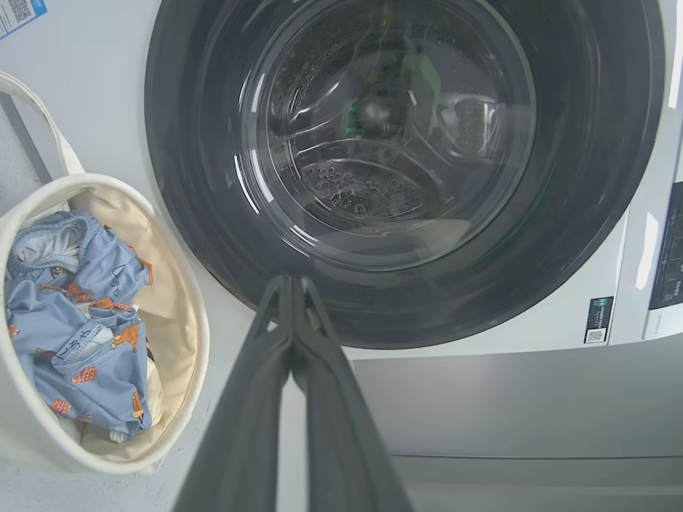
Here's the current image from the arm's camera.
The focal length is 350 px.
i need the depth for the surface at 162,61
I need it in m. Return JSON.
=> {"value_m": 0.31}
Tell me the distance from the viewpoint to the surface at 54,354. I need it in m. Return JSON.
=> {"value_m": 0.28}
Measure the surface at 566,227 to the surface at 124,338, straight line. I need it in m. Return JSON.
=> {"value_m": 0.43}
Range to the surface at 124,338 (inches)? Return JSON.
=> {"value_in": 12}
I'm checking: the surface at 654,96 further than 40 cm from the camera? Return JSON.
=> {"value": false}
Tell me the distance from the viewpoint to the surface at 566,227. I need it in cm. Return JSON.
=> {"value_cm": 35}
